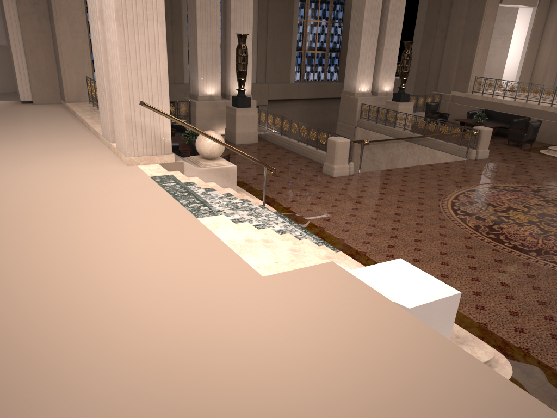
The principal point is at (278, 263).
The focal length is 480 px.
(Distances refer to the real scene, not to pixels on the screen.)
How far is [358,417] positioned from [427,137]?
13.1 meters

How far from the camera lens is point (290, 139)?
13.1 meters

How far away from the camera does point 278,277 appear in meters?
4.25

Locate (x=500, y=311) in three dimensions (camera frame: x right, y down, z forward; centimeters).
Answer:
(269, 58, 581)

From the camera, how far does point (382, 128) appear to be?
15811 millimetres

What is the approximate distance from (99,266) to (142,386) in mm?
1723

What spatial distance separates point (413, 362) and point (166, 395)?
163cm

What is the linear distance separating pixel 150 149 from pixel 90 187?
1.42m

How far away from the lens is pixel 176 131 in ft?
42.0

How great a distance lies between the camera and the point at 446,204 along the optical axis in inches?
374

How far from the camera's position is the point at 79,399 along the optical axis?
9.07 ft

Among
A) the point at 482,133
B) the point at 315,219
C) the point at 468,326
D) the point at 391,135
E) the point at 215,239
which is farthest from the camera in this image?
the point at 391,135

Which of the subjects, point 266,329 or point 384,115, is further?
point 384,115

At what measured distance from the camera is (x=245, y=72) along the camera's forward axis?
12862mm

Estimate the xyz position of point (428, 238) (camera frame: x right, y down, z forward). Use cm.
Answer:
(245, -42, 783)

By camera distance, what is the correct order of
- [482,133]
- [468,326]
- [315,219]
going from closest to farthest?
[468,326], [315,219], [482,133]

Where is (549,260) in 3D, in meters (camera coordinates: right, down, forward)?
(4.09, -0.05, 7.25)

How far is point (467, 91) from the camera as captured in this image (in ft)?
60.3

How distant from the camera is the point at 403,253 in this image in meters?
7.21

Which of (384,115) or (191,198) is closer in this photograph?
(191,198)

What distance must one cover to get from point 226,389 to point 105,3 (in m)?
6.16

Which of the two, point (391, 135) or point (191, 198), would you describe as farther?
point (391, 135)

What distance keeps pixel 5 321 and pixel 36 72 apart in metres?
10.5
